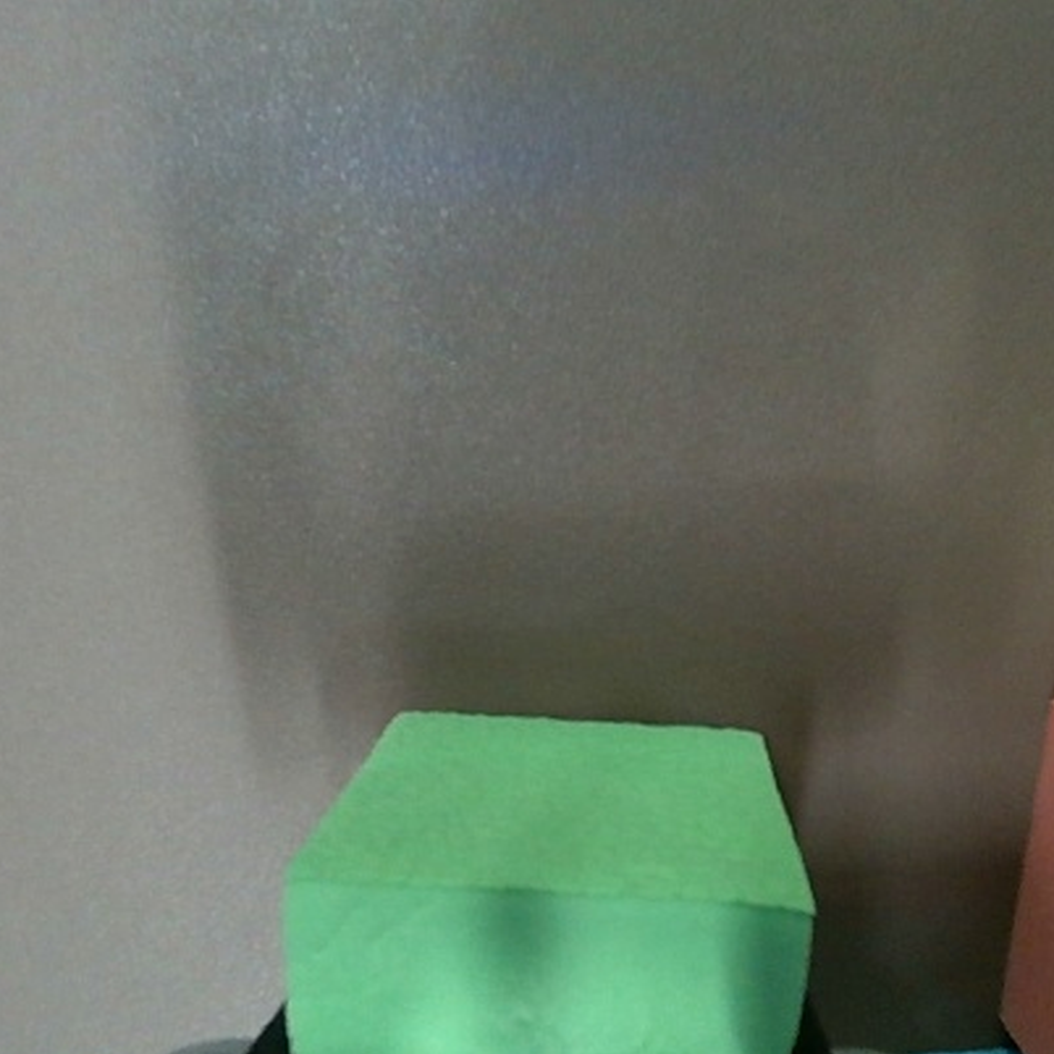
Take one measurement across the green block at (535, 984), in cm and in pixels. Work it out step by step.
Physical span ≈ 5.8 cm
Opposite edges: (289, 984), (803, 984)
Apparent span = 803 − 289 = 514 px
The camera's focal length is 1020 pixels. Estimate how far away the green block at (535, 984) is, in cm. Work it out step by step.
Distance from the camera = focal length × physical span ÷ apparent span = 1020 × 5.8 ÷ 514 = 11.5 cm
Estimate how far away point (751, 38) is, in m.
0.148
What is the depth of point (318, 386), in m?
0.156
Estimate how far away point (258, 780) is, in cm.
17.0
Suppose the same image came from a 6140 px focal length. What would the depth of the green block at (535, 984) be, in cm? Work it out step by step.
Distance from the camera = focal length × physical span ÷ apparent span = 6140 × 5.8 ÷ 514 = 69.3 cm
